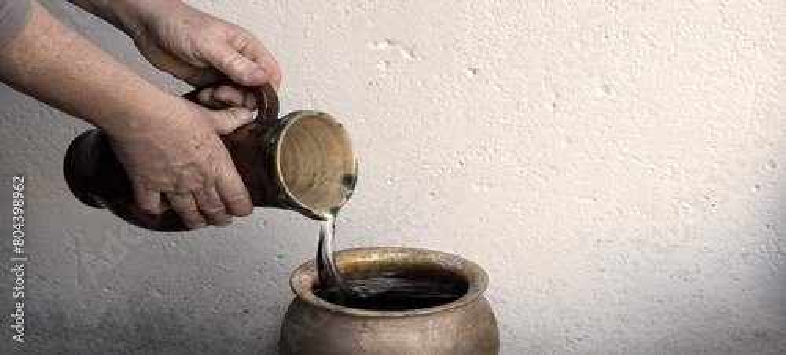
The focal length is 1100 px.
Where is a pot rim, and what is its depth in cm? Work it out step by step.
Location: (406, 253)
Edge pixels: (290, 283), (488, 275)
Size in pixels = √((488 - 290)² + (283 - 275)²) = 198 px
Real size ≈ 18.5 cm
Distance = focal length × real size / size in pixels = 1100 × 18.5 / 198 = 102.8 cm
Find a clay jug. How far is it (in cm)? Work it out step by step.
Location: (258, 157)
Edge pixels: (66, 179), (352, 154)
Size in pixels = √((352 - 66)² + (179 - 154)²) = 287 px
Real size ≈ 26.0 cm
Distance = focal length × real size / size in pixels = 1100 × 26.0 / 287 = 99.7 cm
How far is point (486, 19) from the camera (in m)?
1.243
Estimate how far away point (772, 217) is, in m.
1.273
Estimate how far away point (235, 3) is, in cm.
128.2
